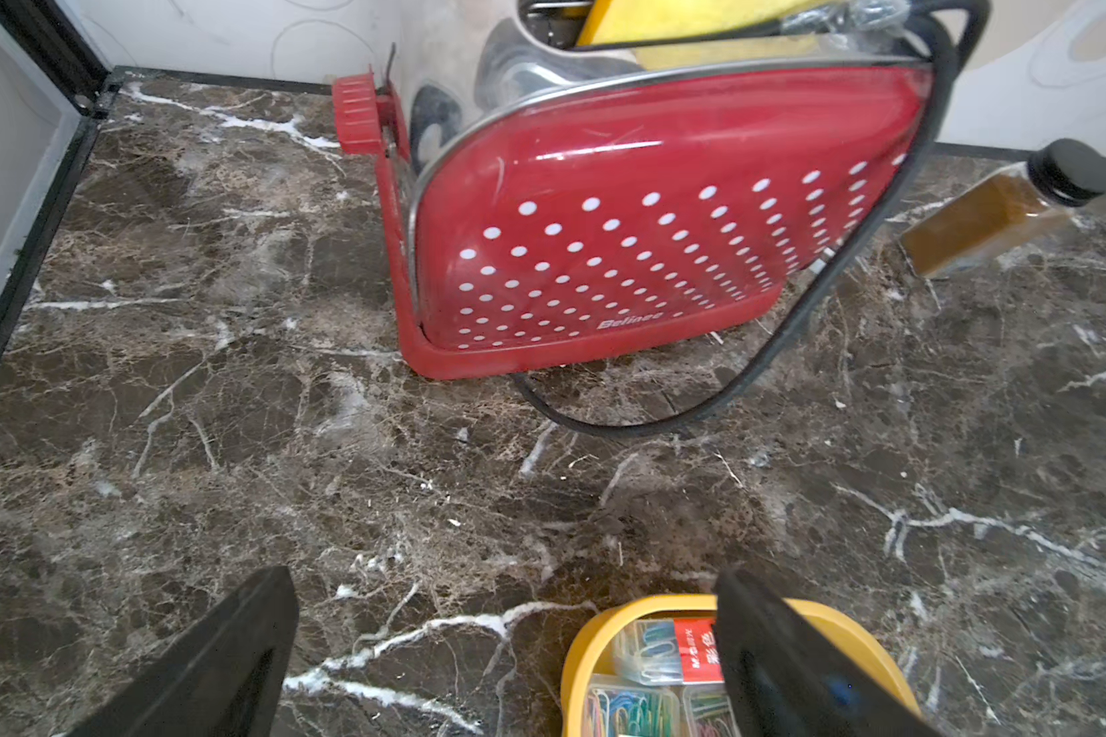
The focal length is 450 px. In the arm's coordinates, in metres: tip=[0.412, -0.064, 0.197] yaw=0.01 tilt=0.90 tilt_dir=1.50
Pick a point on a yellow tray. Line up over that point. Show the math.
Yellow tray: at (590, 649)
Going straight down, the gripper lands at: (471, 567)
Offset right in the image ~ 0.051 m
Offset up in the image ~ -0.029 m
Image right, in the arm's axes = (cos(yaw), sin(yaw)) = (cos(0.01), sin(0.01)) = (1.000, 0.010)
Image up, in the arm's axes = (-sin(yaw), cos(yaw)) = (-0.010, 1.000)
Move = offset right * image right + offset up * image up = 0.051 * (1.000, 0.010) + (-0.029) * (-0.010, 1.000) = (0.051, -0.028) m
Goal = tip + move = (0.412, -0.064) + (0.051, -0.028) = (0.463, -0.092) m
Length of the move = sqrt(0.051**2 + (-0.028)**2) = 0.058 m
Already lined up (within 0.02 m)? 0.058 >= 0.02, so no
